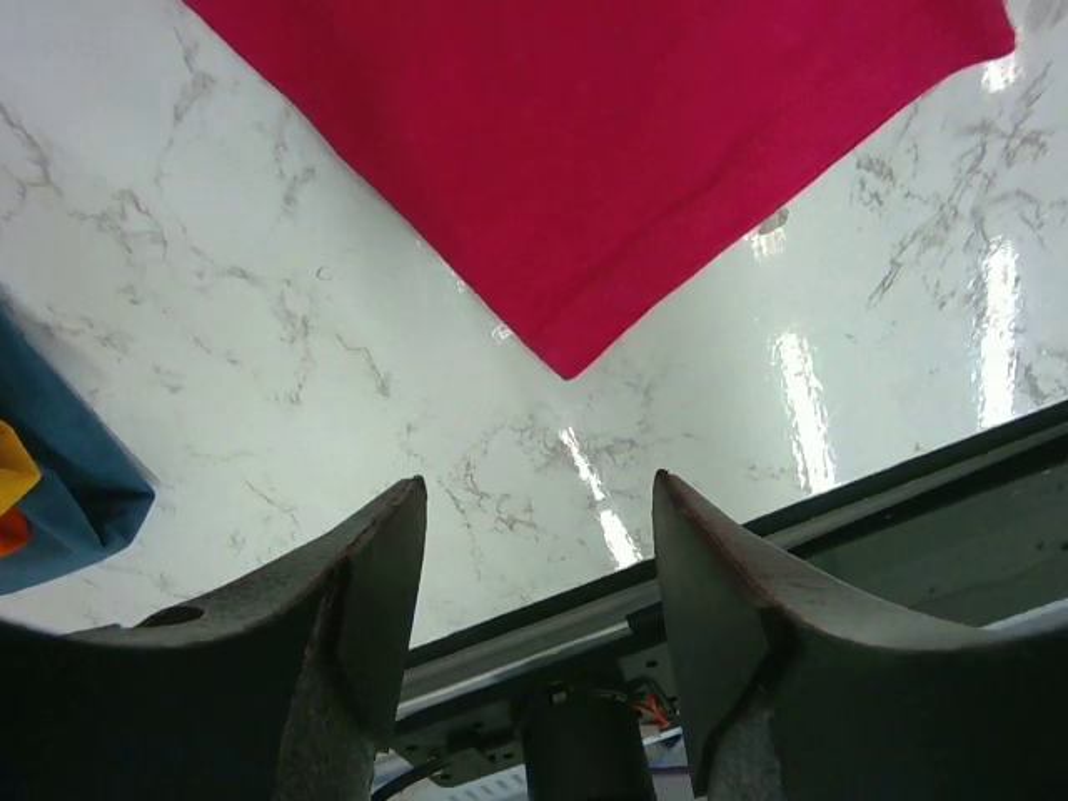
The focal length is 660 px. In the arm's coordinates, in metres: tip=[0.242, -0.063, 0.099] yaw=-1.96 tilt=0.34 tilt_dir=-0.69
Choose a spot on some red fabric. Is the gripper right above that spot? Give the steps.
Red fabric: at (579, 149)
Going straight down, the gripper lands at: (512, 322)
Gap right in the picture ≈ 0.021 m
Gap up in the picture ≈ 0.056 m
Picture right, in the arm's axes = (cos(yaw), sin(yaw)) = (cos(-1.96), sin(-1.96)) = (-0.379, -0.925)
Picture up, in the arm's axes = (-sin(yaw), cos(yaw)) = (0.925, -0.379)
Move = gap right × picture right + gap up × picture up = 0.021 × (-0.379, -0.925) + 0.056 × (0.925, -0.379) = (0.044, -0.041) m
New position = tip + move = (0.242, -0.063) + (0.044, -0.041) = (0.286, -0.104) m
Distance to move = √(0.044² + (-0.041)²) = 0.060 m
Lined up (within 0.02 m)? 0.060 ≥ 0.02, so no
